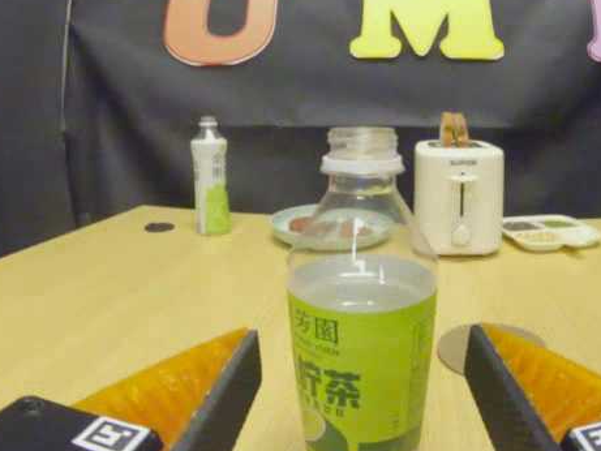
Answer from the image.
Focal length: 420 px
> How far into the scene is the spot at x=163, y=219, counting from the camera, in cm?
86.6
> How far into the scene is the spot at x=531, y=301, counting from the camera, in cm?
39.7
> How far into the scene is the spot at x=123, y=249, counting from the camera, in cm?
64.8
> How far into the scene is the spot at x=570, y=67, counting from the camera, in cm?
73.0
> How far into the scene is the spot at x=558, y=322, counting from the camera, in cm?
34.1
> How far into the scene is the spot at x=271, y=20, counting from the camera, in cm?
84.2
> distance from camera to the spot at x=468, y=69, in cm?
79.1
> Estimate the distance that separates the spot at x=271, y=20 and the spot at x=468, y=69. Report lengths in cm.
46.3
